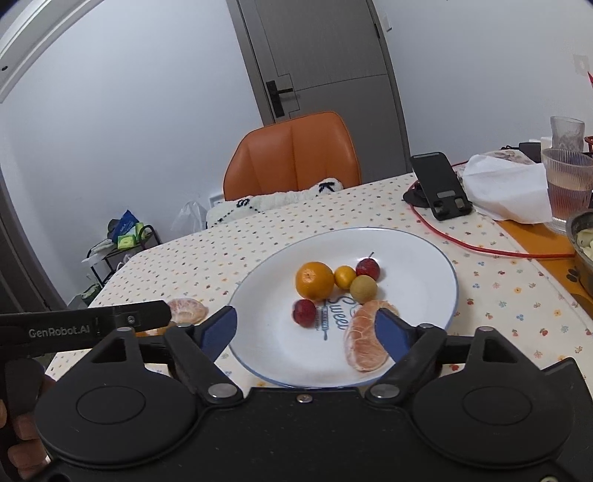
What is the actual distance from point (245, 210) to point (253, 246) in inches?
15.71

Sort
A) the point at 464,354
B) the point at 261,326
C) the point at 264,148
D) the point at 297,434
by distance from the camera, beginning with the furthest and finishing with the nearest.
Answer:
the point at 264,148 > the point at 261,326 > the point at 464,354 > the point at 297,434

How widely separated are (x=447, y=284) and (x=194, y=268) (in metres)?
0.376

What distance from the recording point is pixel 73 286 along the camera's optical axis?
2.013 m

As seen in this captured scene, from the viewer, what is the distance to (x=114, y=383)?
0.162ft

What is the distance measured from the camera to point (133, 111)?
4.715 ft

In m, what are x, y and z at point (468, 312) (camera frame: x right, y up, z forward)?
(0.144, -0.059, 0.209)

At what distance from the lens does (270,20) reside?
1257mm

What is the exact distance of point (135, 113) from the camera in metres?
1.445

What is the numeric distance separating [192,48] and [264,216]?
1.522 metres

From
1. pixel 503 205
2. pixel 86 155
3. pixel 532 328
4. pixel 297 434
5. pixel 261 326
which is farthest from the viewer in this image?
pixel 86 155

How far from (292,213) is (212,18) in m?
1.611

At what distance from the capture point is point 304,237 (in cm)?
42.2

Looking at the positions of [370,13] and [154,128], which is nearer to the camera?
[370,13]

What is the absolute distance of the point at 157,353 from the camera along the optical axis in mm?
78

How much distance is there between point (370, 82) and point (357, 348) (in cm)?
172.9

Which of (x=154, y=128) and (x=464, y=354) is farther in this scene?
(x=154, y=128)

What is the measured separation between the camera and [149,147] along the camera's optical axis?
1.569 meters

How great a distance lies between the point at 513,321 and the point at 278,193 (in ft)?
2.379

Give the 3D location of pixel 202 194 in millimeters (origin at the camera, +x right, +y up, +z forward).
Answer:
(-685, 345, 1756)

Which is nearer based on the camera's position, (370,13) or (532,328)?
(532,328)

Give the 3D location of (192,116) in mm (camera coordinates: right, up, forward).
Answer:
(-707, 816, 1515)

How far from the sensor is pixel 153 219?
180.3 cm
